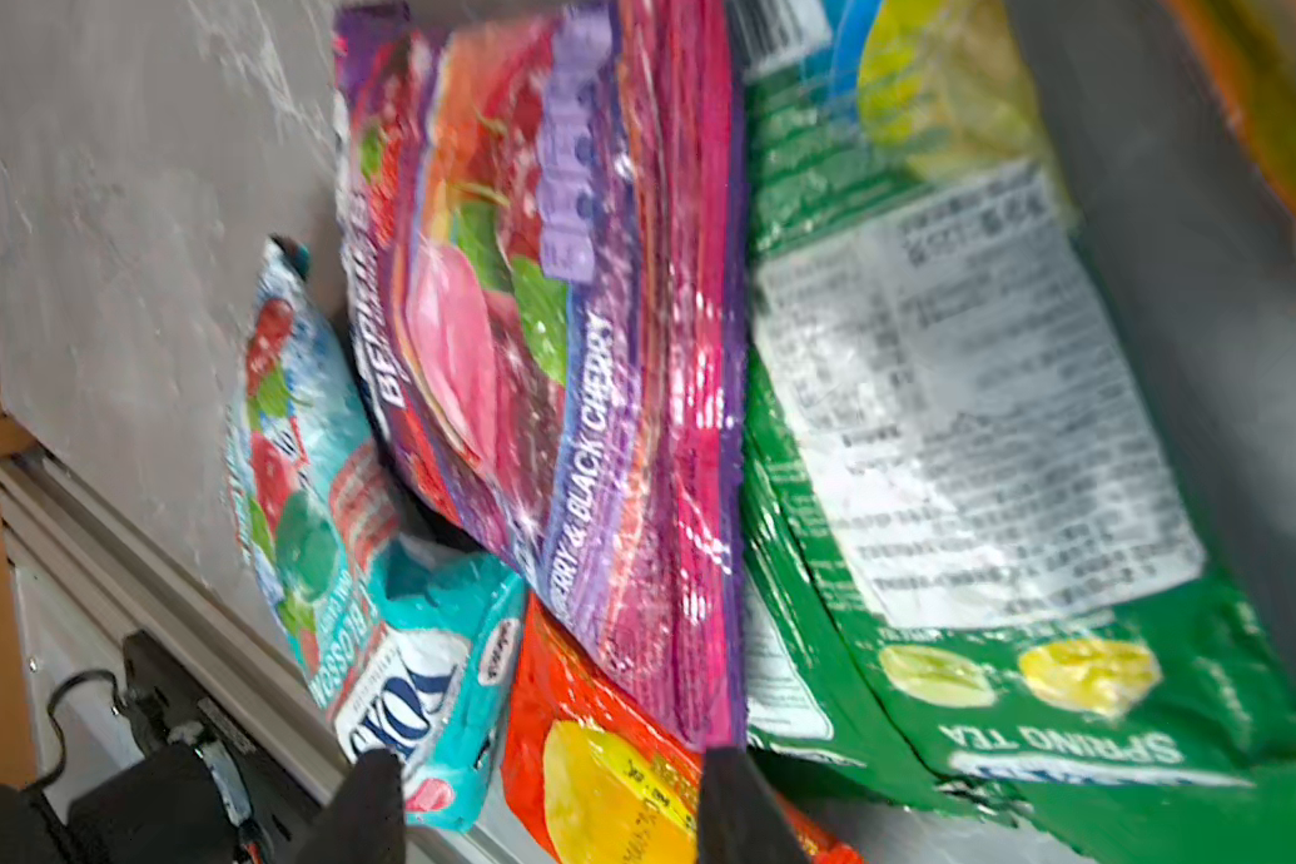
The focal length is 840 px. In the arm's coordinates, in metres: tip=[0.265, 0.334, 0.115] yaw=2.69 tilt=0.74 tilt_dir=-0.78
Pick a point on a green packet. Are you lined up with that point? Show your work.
Green packet: pixel (1014, 627)
Going straight down, the gripper lands at: (825, 549)
Gap right in the picture ≈ 0.031 m
Gap up in the picture ≈ -0.003 m
Picture right, in the arm's axes = (cos(yaw), sin(yaw)) = (cos(2.69), sin(2.69)) = (-0.900, 0.436)
Picture up, in the arm's axes = (-sin(yaw), cos(yaw)) = (-0.436, -0.900)
Move = gap right × picture right + gap up × picture up = 0.031 × (-0.900, 0.436) + (-0.003) × (-0.436, -0.900) = (-0.027, 0.016) m
Goal = tip + move = (0.265, 0.334) + (-0.027, 0.016) = (0.238, 0.350) m
Length of the move = √((-0.027)² + 0.016²) = 0.031 m
Lined up (within 0.02 m)? 0.031 ≥ 0.02, so no
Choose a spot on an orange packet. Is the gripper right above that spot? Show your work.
Orange packet: pixel (596, 774)
Going straight down, the gripper lands at: (825, 549)
Gap right in the picture ≈ -0.063 m
Gap up in the picture ≈ -0.093 m
Picture right, in the arm's axes = (cos(yaw), sin(yaw)) = (cos(2.69), sin(2.69)) = (-0.900, 0.436)
Picture up, in the arm's axes = (-sin(yaw), cos(yaw)) = (-0.436, -0.900)
Move = gap right × picture right + gap up × picture up = -0.063 × (-0.900, 0.436) + (-0.093) × (-0.436, -0.900) = (0.097, 0.056) m
Goal = tip + move = (0.265, 0.334) + (0.097, 0.056) = (0.362, 0.390) m
Length of the move = √(0.097² + 0.056²) = 0.112 m
Lined up (within 0.02 m)? 0.112 ≥ 0.02, so no
